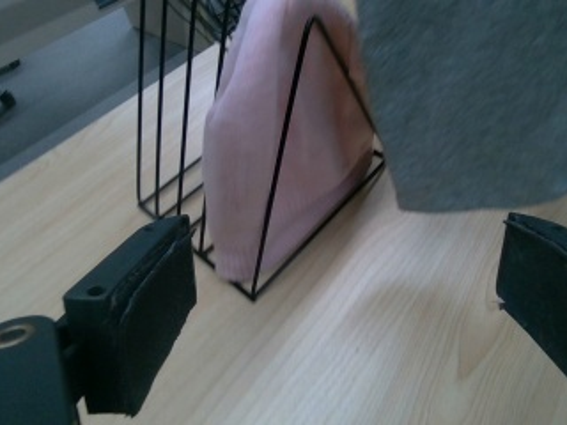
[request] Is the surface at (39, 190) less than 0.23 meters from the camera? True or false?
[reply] False
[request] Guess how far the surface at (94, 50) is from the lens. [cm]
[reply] Roughly 182.2 centimeters
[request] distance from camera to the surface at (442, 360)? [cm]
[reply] Roughly 25.3 centimeters
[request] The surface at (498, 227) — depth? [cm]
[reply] Roughly 31.1 centimeters
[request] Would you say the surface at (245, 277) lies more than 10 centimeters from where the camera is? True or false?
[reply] True
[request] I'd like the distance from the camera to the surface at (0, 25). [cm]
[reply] Roughly 112.5 centimeters
